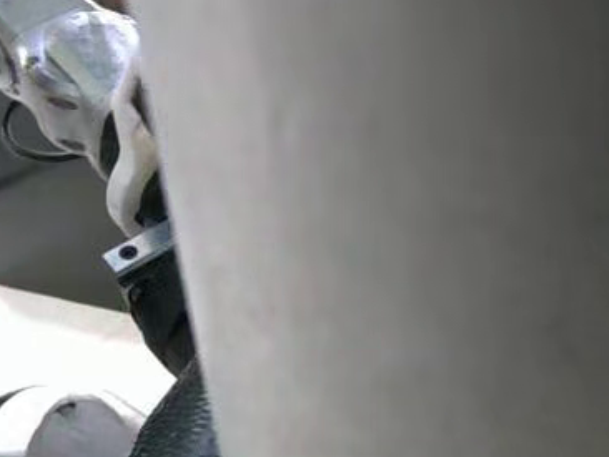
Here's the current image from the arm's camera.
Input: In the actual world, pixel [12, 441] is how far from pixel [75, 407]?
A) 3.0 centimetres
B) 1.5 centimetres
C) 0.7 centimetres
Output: A
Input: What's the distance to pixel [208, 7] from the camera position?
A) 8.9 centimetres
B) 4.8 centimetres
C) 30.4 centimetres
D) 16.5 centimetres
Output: B
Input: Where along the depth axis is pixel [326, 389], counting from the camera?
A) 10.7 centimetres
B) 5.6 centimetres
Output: B
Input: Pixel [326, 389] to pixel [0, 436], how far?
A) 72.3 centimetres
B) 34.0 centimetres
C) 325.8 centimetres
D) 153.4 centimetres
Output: B
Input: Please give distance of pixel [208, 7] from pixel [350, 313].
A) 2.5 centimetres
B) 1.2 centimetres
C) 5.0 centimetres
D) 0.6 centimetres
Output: A
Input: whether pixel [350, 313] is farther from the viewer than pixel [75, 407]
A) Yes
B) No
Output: B
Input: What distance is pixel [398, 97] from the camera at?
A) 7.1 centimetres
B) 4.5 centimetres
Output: B
